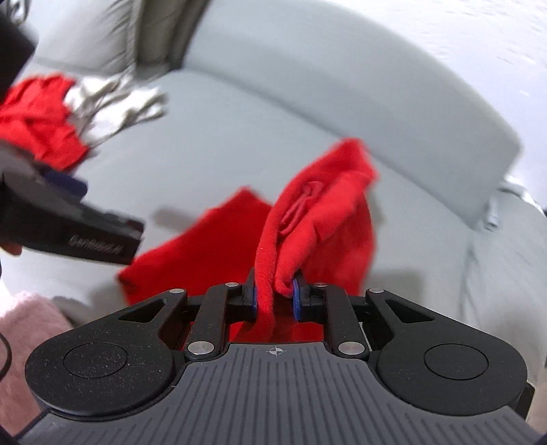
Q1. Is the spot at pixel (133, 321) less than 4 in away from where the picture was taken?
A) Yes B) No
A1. A)

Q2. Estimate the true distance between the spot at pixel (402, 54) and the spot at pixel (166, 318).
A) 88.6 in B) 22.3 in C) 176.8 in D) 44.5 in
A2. B)

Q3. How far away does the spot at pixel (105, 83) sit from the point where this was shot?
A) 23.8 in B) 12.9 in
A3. B)

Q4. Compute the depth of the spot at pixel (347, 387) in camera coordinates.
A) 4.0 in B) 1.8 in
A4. B)

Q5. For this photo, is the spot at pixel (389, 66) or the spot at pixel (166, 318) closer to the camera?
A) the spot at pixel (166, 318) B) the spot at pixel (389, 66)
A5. A)

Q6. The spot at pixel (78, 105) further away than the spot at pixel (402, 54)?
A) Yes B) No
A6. B)

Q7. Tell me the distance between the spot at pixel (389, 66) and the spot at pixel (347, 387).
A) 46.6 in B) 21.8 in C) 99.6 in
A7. B)

